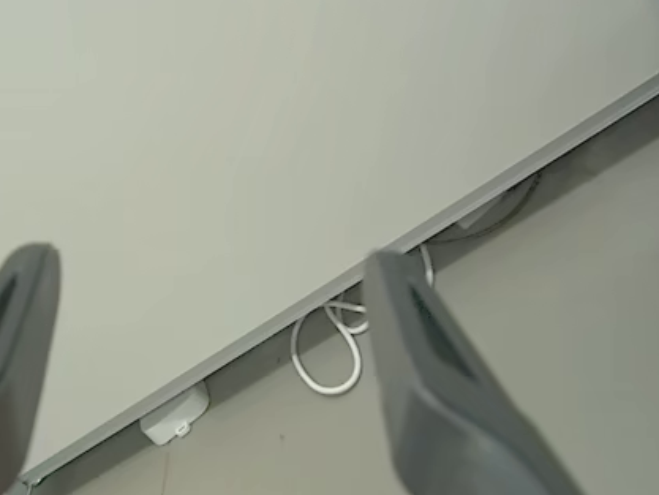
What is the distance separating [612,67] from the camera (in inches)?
29.81

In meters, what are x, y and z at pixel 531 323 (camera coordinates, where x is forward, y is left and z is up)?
(0.769, -0.189, -0.072)

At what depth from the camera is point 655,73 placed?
2.518ft

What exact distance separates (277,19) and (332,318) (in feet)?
1.256

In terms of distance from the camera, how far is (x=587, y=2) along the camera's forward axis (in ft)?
2.354

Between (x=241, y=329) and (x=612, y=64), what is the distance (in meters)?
0.468

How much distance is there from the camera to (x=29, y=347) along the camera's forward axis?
8.6 centimetres

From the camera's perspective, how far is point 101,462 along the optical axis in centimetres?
104.4

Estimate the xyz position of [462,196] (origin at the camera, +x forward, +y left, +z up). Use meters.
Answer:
(0.817, -0.133, 0.053)

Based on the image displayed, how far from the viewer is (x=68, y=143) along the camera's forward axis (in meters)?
0.725

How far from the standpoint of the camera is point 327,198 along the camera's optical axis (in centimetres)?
79.9

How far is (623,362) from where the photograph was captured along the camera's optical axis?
2.241 feet

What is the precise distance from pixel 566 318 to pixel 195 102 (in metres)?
0.400

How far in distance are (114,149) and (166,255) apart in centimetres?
13.5

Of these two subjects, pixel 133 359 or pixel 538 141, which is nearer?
pixel 538 141

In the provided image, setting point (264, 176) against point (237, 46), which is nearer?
point (237, 46)

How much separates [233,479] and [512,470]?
2.749ft

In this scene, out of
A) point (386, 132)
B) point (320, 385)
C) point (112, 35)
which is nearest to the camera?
point (112, 35)

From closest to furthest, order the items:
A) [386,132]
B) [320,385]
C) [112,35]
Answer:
1. [112,35]
2. [386,132]
3. [320,385]

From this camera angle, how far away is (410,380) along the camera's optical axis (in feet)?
0.279

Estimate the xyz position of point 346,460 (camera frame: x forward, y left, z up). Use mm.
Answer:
(786, -16, -213)

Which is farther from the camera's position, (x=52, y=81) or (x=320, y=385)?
(x=320, y=385)

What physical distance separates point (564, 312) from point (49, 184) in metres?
0.512
